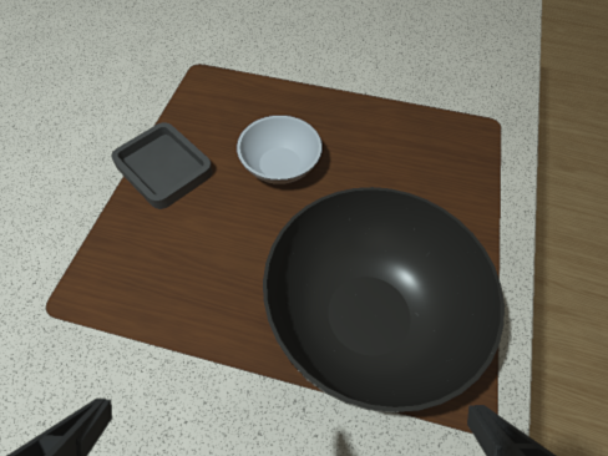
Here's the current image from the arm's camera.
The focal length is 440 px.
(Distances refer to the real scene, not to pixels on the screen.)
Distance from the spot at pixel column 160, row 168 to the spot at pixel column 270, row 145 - 5 inches
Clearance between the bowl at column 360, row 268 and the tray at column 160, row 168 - 6 inches
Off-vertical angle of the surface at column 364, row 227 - 34 degrees
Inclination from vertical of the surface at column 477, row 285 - 19 degrees
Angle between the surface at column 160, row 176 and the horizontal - 0 degrees
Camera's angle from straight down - 31 degrees
